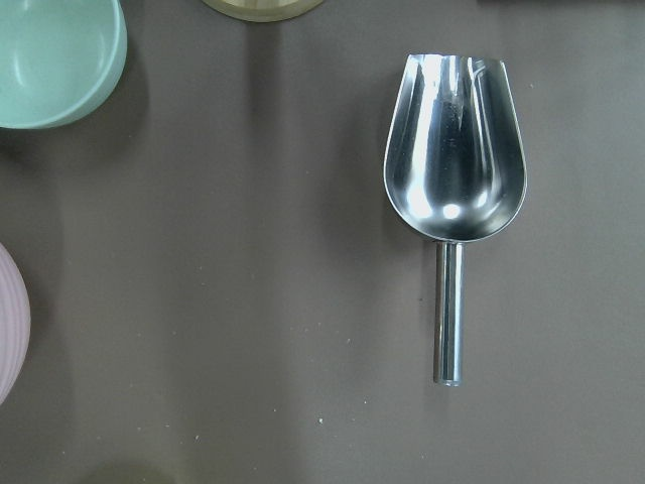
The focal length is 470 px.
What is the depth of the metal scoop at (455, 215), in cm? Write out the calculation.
Actual size ≈ 23.4 cm
Endpoints: (455, 55), (455, 385)
Apparent size = 385 - 55 = 330 px
Depth = focal length · actual size / apparent size = 470 · 23.4 / 330 = 33.3 cm
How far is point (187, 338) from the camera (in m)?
0.36
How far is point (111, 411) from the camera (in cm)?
36.3
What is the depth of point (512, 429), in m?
0.36
